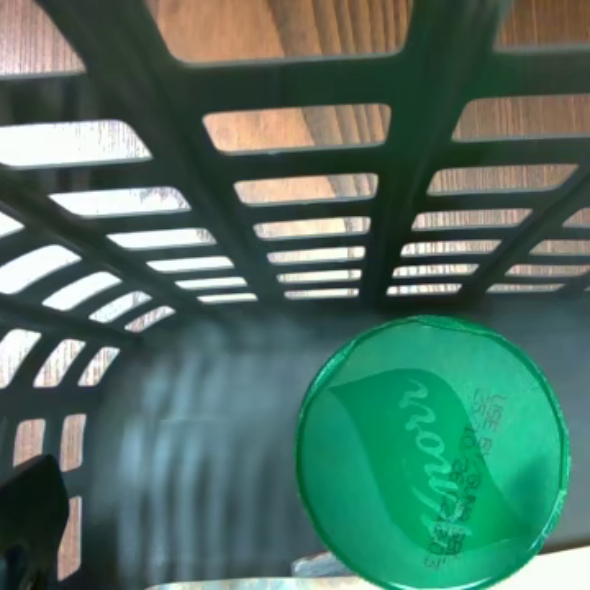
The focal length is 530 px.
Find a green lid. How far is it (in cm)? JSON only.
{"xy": [435, 453], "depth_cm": 12.5}
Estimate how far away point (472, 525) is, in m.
0.122
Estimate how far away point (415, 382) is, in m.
0.127
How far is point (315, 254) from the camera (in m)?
0.144
